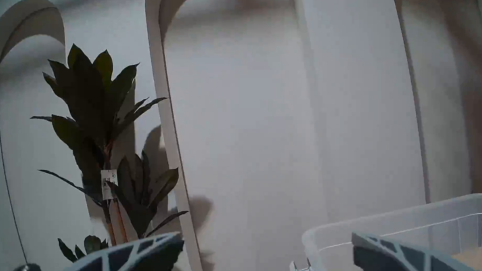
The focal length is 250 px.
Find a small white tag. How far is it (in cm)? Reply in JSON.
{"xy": [107, 174], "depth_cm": 102.0}
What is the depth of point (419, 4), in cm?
145.7
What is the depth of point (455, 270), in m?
0.066
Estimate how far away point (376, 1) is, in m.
1.250
